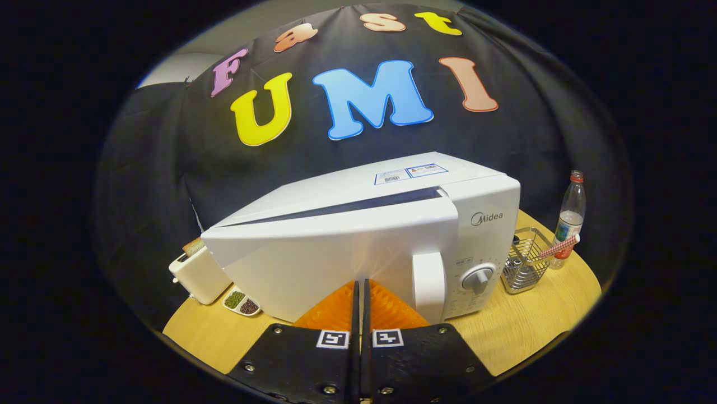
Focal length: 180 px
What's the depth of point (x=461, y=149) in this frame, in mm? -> About 492 mm from the camera.
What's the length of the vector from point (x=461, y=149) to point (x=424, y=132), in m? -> Close to 0.135 m.
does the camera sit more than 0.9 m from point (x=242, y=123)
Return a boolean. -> false
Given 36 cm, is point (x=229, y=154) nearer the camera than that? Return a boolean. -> false
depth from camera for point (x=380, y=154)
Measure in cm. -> Estimated at 54.5 cm.
